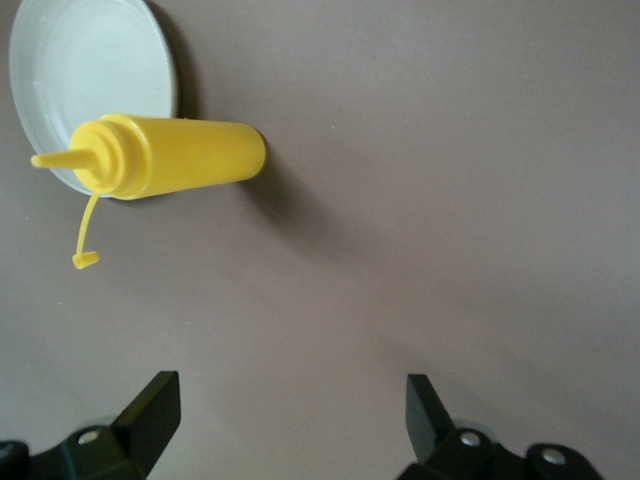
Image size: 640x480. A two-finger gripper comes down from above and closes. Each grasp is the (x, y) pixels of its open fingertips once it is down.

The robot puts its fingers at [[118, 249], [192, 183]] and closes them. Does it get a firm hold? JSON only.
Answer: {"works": false, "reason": "misses"}

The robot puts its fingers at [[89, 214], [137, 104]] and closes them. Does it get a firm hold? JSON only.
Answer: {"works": true}

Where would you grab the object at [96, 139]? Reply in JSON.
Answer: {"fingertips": [[84, 208], [135, 104]]}

